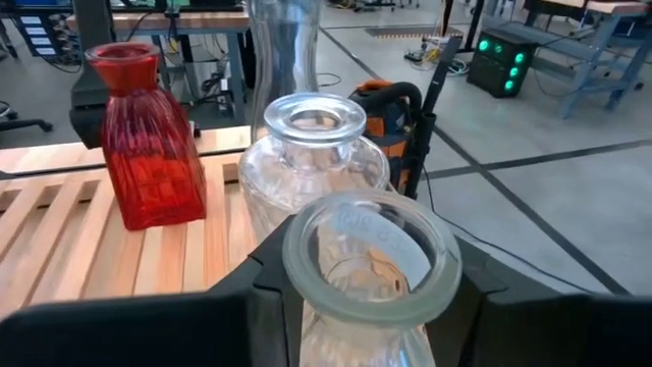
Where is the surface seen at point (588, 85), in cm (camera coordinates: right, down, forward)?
(235.8, -85.8, 290.9)

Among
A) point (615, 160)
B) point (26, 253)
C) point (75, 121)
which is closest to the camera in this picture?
point (26, 253)

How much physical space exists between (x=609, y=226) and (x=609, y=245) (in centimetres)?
15.1

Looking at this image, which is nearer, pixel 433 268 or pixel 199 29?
pixel 433 268

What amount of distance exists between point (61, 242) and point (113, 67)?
0.402 ft

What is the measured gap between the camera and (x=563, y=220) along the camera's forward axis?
169.7 cm

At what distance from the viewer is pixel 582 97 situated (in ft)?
10.23

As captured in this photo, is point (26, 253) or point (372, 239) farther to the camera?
point (26, 253)

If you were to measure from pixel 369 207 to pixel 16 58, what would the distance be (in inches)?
186.69

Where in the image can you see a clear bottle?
(359,273)

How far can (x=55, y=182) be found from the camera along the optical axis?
258 millimetres

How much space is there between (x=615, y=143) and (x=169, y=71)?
11.582 feet

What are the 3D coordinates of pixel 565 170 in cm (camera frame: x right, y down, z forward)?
(154.5, -6.8, 208.5)

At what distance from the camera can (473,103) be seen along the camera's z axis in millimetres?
2914

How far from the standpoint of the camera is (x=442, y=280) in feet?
0.24

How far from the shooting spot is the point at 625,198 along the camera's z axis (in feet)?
6.13

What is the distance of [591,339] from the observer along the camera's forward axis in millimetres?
41

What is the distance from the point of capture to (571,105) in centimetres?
281.5
